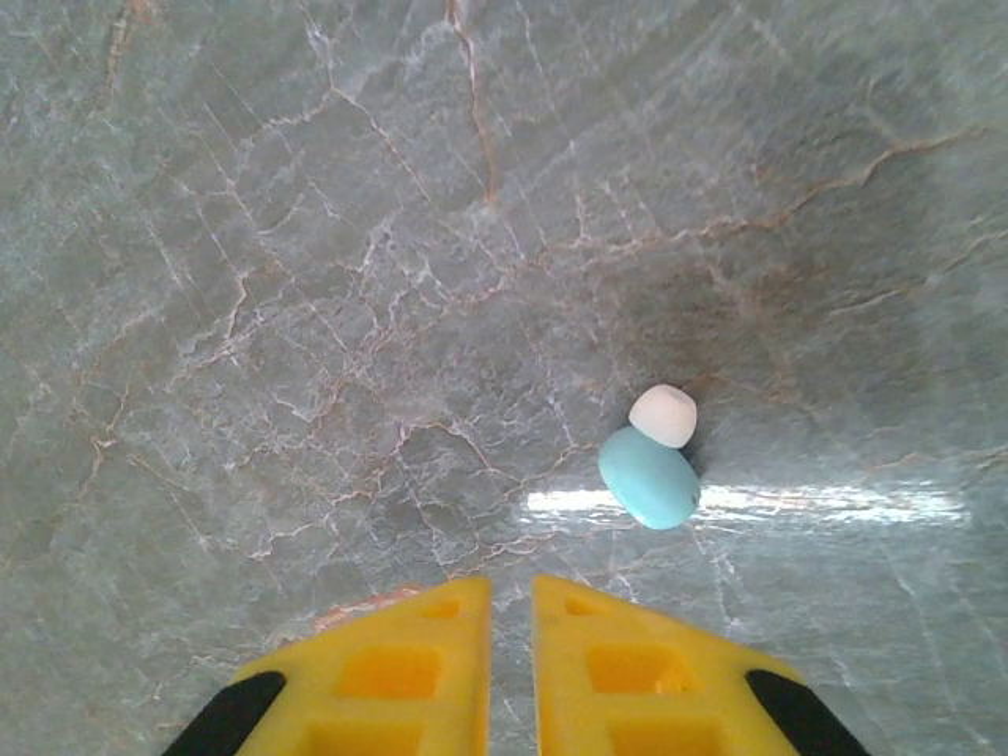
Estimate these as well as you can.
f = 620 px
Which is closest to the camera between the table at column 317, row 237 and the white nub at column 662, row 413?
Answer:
The white nub.
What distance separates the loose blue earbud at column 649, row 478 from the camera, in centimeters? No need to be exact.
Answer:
Roughly 12 cm.
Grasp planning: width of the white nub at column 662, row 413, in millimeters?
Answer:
Roughly 12 mm.
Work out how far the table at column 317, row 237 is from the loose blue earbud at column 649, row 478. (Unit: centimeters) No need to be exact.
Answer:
Roughly 9 cm.
